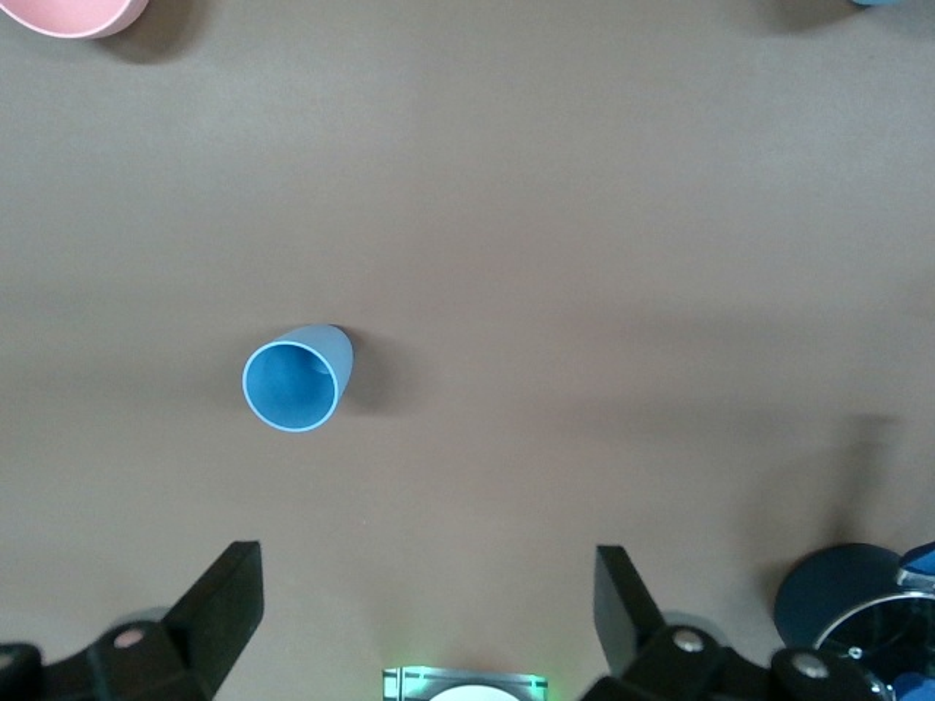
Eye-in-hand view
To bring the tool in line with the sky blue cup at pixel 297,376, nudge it left.
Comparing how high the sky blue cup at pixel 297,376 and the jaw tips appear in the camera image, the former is higher.
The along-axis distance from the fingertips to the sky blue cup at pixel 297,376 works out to 367 mm.
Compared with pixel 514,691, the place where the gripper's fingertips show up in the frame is higher.
